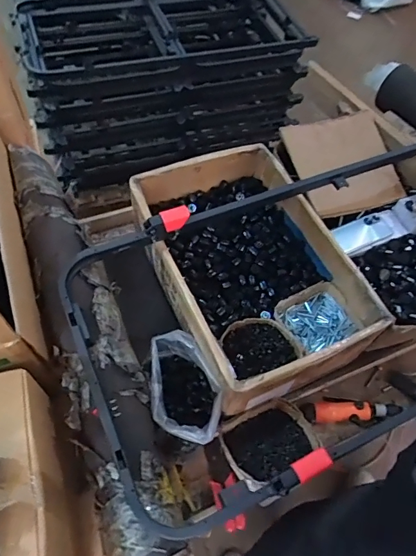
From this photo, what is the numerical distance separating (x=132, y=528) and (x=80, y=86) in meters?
1.397

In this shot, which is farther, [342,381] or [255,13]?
[255,13]

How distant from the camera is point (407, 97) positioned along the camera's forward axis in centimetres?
116.8

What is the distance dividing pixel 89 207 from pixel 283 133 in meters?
1.034

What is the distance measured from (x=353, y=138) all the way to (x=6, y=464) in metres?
1.000

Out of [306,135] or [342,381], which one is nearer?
[342,381]

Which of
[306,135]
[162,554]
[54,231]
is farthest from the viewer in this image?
[306,135]

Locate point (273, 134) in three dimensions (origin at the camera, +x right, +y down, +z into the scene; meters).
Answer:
(0.297, -0.651, 1.930)

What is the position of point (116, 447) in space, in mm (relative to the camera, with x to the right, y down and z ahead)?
(-129, 238, 597)

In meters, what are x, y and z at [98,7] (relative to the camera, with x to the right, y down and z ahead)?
(-0.459, -1.136, 1.788)

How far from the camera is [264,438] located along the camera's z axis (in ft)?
2.658

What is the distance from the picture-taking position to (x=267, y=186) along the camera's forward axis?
1056 mm

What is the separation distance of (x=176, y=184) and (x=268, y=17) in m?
1.262

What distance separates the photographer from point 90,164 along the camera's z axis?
1711 mm

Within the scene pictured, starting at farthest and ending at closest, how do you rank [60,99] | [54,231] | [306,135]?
[60,99], [306,135], [54,231]

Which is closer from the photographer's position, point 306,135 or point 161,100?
point 306,135

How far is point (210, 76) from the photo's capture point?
157.8cm

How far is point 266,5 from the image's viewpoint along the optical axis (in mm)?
1869

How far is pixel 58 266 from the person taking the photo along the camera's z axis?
757 mm

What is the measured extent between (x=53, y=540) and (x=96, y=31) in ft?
6.368

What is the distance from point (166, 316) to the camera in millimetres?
1018

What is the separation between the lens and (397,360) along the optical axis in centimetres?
97.1

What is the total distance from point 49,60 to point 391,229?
1.669 metres
